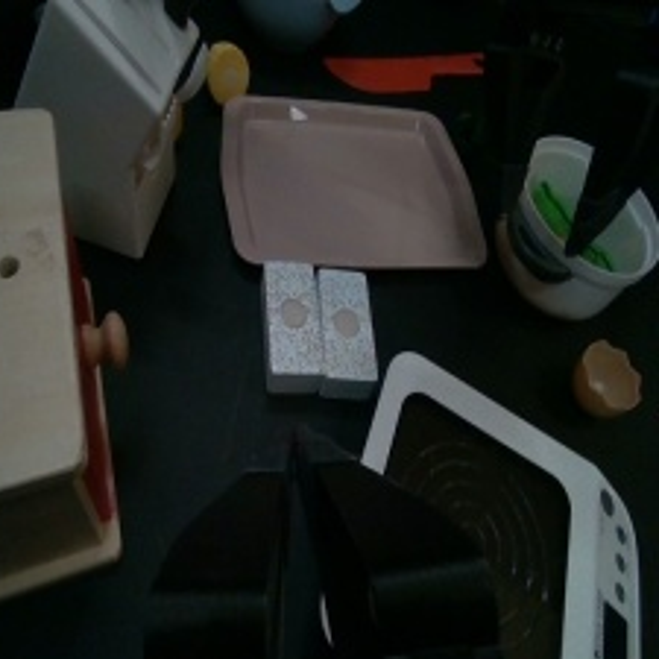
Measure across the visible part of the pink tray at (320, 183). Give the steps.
Physical span ≈ 24.6 cm
Opposite edges: (223, 178), (469, 190)
Span in pixels = √((469 − 223)² + (190 − 178)²) = 246 px
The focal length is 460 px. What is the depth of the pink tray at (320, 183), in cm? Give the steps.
Distance = focal length × physical span / span in pixels = 460 × 24.6 / 246 = 46.0 cm
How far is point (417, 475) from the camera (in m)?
0.288
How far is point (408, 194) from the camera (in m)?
0.458
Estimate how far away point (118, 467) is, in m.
0.301
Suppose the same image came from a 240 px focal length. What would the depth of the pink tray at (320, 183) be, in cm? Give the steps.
Distance = focal length × physical span / span in pixels = 240 × 24.6 / 246 = 24.0 cm
